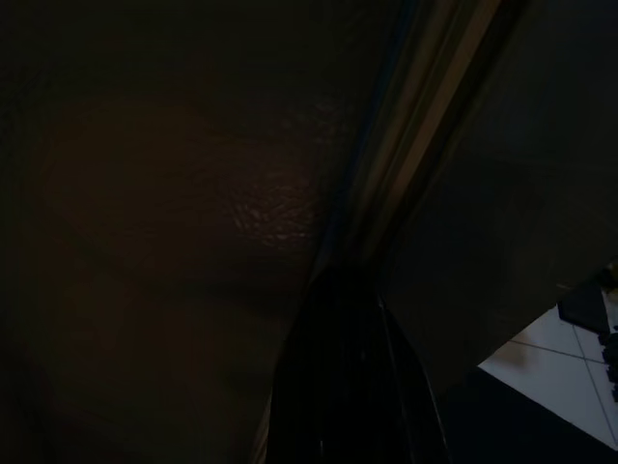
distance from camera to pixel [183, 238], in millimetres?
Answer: About 95 mm from the camera.
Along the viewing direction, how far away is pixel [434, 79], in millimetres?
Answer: The depth is 64 mm.
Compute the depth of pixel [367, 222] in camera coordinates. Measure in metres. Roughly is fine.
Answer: I'd say 0.08 m.
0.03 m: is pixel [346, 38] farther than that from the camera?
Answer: yes
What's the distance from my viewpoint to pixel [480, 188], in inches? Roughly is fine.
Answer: Roughly 3 in from the viewpoint.
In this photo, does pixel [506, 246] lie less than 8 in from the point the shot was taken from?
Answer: yes
